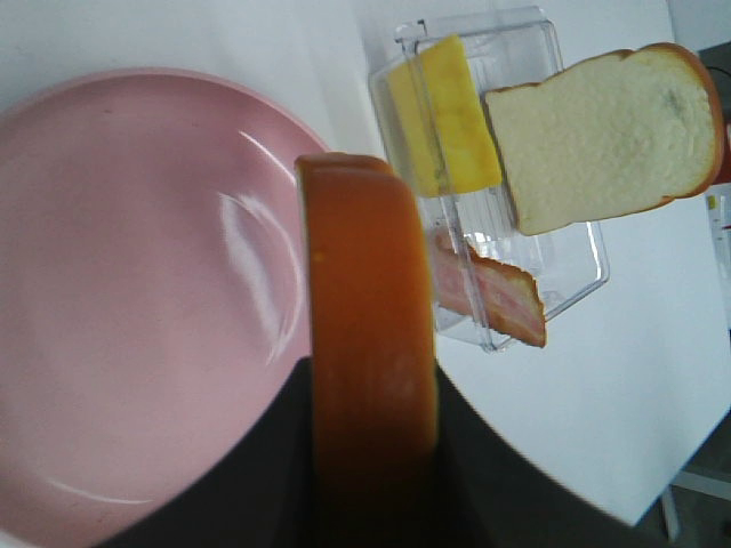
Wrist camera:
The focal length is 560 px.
From where this photo was taken, how far away is the point at (x=137, y=388) in cm? 25.7 centimetres
Looking at this photo, what's the depth of the point at (x=166, y=160) in cm? 26.9 centimetres
Which is farther from the spot the photo was taken from, the point at (x=581, y=38) or the point at (x=262, y=106)? the point at (x=581, y=38)
Range to the point at (x=458, y=129) in cm? 29.9 centimetres
How far is the point at (x=330, y=17) to the point at (x=581, y=38) in cm? 26.4 centimetres
Tell me the distance from the camera to the point at (x=636, y=282). [cm] 52.7 centimetres
